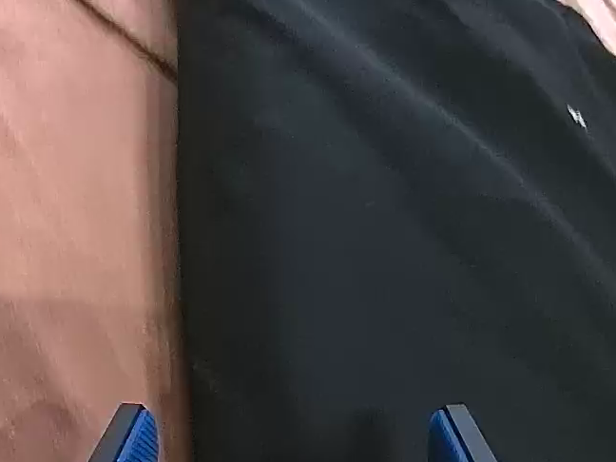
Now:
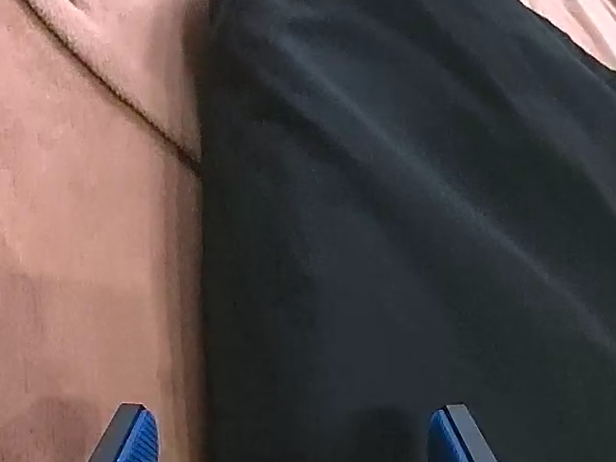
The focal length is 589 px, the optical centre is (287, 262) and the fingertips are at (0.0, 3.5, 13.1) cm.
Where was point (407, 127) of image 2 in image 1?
[354, 27]
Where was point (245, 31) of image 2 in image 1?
out of view
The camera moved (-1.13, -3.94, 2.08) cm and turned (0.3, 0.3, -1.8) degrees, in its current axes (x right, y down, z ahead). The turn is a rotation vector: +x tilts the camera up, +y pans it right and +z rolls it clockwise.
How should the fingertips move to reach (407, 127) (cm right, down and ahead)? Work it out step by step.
Match in image 1: (354, 27)
Lens distortion: too large to triangulate
Estimated depth ≈ 16.7 cm
Right of the camera ≈ 3.5 cm
Down from the camera ≈ -4.0 cm
Offset = (right, down, depth) − fingertips = (3.5, -4.0, 16.7) − (0.0, 3.5, 13.1) = (3.5, -7.5, 3.6) cm
Is that point where the fingertips would close? no
